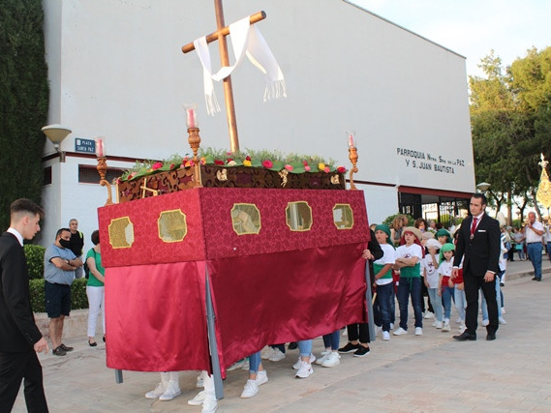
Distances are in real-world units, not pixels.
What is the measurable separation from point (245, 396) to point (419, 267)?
4024 mm

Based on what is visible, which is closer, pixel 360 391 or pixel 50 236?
pixel 360 391

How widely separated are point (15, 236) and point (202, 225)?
4.83ft

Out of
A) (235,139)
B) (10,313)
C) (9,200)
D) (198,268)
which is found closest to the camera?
(10,313)

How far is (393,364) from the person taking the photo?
6.04 metres

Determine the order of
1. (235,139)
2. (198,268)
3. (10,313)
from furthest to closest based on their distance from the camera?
(235,139)
(198,268)
(10,313)

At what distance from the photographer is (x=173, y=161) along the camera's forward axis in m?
4.96

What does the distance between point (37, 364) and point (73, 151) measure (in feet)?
26.0

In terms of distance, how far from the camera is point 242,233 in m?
4.95

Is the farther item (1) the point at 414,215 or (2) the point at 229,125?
(1) the point at 414,215

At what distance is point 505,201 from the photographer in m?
38.6

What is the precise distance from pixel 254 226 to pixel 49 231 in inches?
298

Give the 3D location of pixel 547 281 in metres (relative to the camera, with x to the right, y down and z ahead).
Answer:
(7.47, 2.07, 14.67)

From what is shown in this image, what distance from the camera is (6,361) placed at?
3.89 metres

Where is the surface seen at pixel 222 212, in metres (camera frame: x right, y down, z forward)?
(-0.48, 0.05, 4.75)

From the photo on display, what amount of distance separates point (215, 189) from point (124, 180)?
132cm

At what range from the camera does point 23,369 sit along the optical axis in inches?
156

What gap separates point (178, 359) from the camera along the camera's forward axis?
476 cm

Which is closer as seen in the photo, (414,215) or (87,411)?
(87,411)

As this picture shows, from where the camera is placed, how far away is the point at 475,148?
109 feet

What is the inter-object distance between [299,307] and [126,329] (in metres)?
1.77

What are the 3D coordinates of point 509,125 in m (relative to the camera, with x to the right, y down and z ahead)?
(14.37, -4.99, 32.76)

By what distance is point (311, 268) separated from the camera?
5.72m
